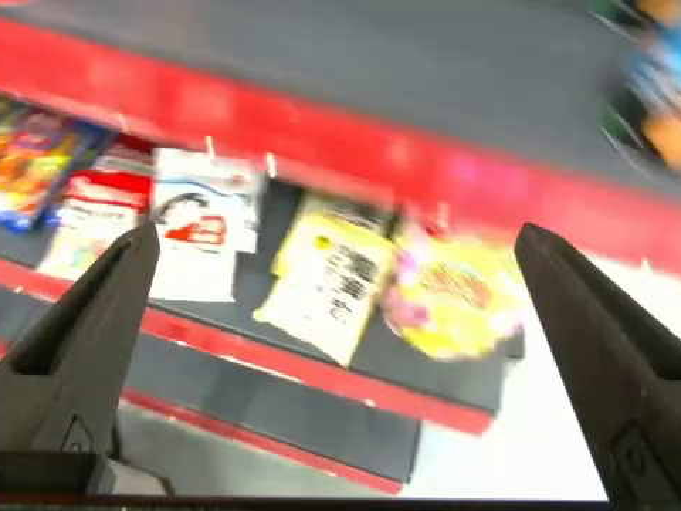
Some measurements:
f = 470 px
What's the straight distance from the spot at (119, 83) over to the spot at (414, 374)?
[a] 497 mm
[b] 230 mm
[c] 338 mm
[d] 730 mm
a
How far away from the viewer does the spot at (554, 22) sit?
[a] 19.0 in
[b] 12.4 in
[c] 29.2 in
b
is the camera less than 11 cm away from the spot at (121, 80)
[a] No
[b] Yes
a
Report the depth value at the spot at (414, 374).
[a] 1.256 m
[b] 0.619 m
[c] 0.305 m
b
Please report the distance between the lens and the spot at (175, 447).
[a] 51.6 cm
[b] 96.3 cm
b
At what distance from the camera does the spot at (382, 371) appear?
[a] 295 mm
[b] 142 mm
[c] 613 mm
c
